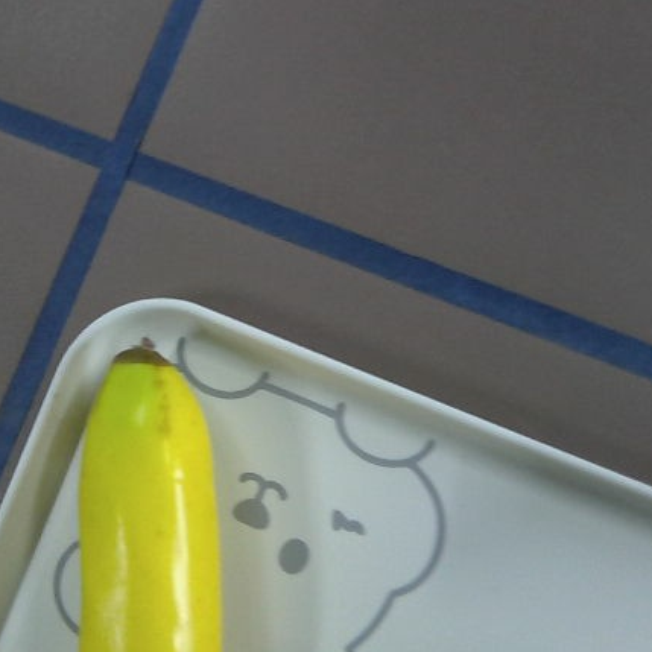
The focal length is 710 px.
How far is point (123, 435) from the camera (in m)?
0.190
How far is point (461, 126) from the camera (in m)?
0.219
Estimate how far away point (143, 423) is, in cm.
19.0
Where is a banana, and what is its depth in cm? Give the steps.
Position in the image: (149, 515)
Edges: (79, 509), (216, 509)
Size in pixels = 216 - 79 = 137 px
Real size: about 3.7 cm
Distance = focal length * real size / size in pixels = 710 * 3.7 / 137 = 19.2 cm
